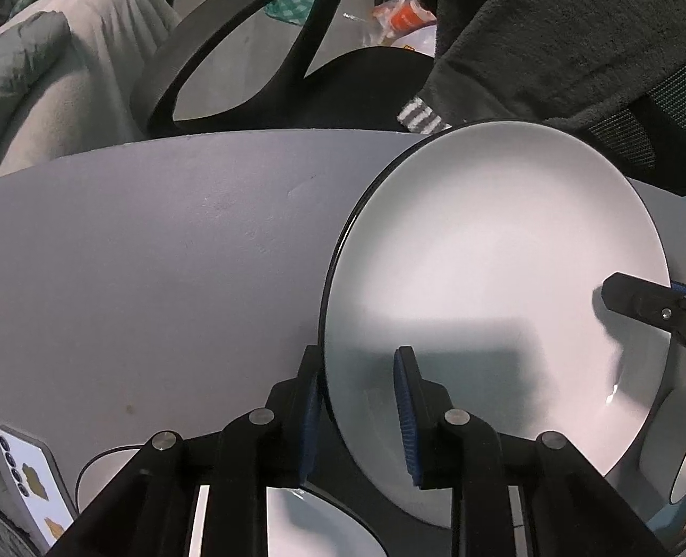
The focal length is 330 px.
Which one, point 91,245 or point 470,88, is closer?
point 91,245

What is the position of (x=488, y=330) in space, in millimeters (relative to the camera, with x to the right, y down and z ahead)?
(63, 23, 132)

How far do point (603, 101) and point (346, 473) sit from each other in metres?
0.428

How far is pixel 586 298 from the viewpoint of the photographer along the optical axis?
13.0 centimetres

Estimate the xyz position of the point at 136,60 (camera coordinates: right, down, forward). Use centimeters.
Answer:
(-51.0, -52.2, 54.7)

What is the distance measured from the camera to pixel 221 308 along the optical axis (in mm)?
140

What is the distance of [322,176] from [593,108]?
34.9 centimetres

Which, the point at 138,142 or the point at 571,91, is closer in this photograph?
the point at 138,142

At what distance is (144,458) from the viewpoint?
59 millimetres

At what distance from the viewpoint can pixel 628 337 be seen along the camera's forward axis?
0.119m

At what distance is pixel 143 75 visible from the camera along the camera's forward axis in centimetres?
19.8

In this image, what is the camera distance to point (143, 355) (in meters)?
0.136

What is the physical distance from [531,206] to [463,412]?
97 mm

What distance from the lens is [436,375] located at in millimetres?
126

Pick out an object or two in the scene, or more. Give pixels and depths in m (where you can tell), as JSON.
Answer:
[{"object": "chair", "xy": [251, 36], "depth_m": 0.782}, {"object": "big plate", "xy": [491, 285], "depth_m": 0.131}, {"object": "gray table", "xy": [145, 259], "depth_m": 0.136}, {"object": "phone", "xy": [32, 481]}]

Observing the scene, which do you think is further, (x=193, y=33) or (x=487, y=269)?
(x=193, y=33)

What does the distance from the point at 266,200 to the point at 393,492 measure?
0.131 m

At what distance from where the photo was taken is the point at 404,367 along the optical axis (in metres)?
0.100
